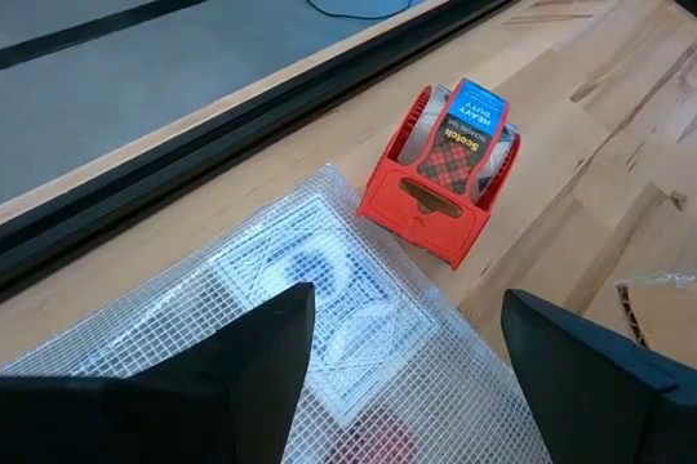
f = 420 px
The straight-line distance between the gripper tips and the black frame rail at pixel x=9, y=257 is 17.4 centimetres.
